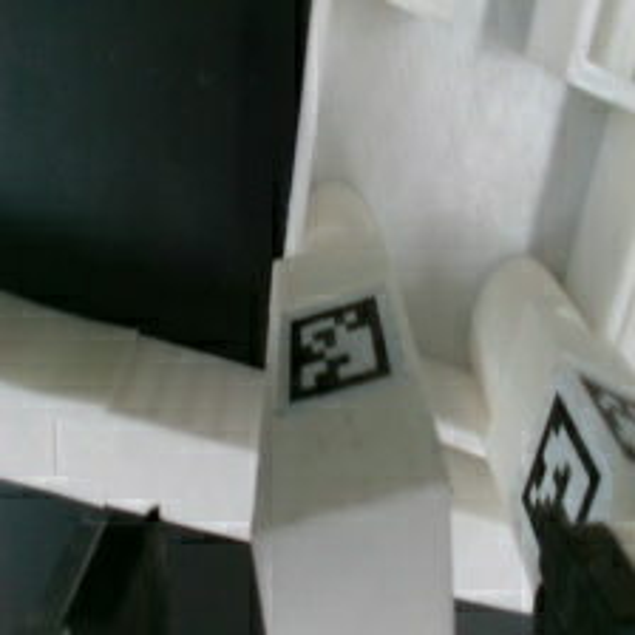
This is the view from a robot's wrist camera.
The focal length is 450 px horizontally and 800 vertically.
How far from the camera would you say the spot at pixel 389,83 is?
142 millimeters.
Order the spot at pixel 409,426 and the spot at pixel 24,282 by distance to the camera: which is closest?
The spot at pixel 409,426.
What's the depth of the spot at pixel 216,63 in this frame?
141 millimeters.
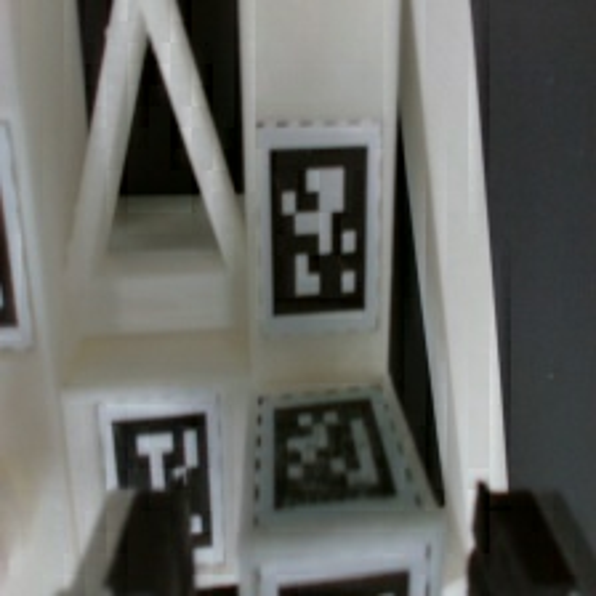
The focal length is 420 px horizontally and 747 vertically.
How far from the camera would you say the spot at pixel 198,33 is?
169 millimeters.
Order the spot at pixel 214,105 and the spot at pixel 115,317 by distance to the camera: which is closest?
The spot at pixel 115,317.
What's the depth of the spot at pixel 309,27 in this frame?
78 millimeters.
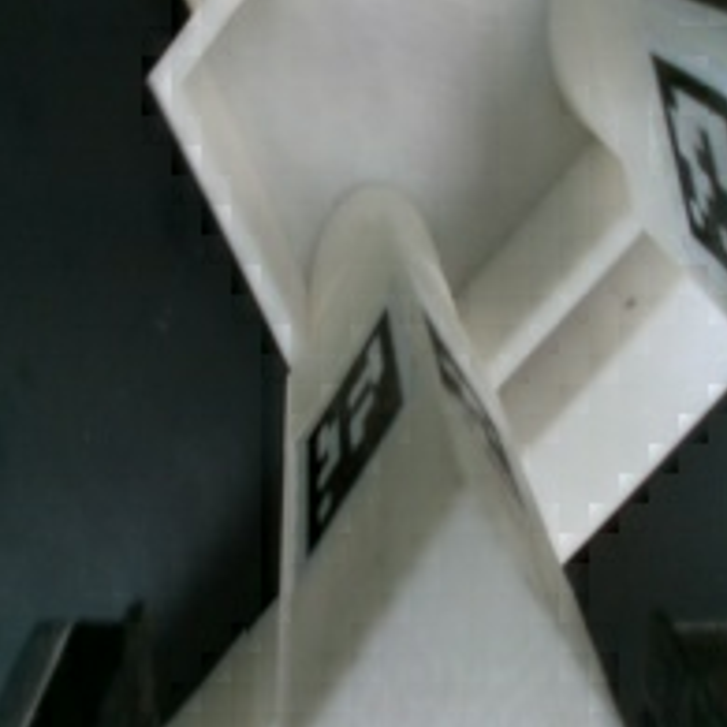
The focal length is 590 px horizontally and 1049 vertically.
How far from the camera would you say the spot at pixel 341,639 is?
70 millimeters.
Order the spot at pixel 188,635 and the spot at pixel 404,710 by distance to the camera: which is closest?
The spot at pixel 404,710.
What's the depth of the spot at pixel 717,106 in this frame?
80 millimeters.
